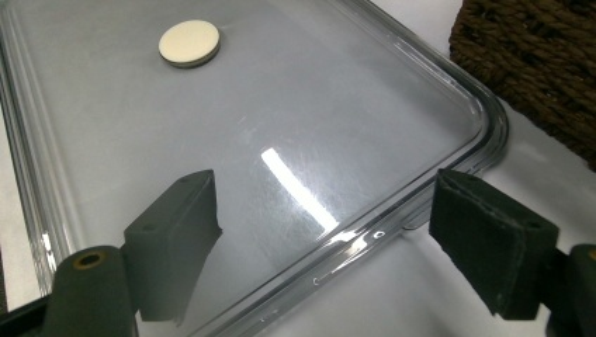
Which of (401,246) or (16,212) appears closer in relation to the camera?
(401,246)

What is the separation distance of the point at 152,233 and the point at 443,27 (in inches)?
7.14

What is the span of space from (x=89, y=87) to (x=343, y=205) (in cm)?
15.7

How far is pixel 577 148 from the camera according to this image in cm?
12.5

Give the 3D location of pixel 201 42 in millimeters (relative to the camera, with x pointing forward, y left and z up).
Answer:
(174, 55, 72)

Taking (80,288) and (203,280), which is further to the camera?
(203,280)

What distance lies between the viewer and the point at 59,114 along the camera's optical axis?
0.164 metres

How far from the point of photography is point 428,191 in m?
0.124

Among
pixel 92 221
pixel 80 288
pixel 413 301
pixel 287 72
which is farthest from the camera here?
pixel 287 72

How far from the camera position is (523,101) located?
135 mm

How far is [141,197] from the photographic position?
0.445 ft

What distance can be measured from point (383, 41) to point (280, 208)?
111 mm

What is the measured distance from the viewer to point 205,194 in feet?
0.283

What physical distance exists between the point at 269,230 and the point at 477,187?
0.076 m

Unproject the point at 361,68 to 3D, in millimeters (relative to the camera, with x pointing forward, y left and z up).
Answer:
(160, -34, 53)

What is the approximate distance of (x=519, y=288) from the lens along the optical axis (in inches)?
2.48

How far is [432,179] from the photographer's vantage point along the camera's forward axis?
127 millimetres

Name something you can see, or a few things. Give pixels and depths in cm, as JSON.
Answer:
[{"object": "small cream disc", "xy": [189, 42], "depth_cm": 17.5}]
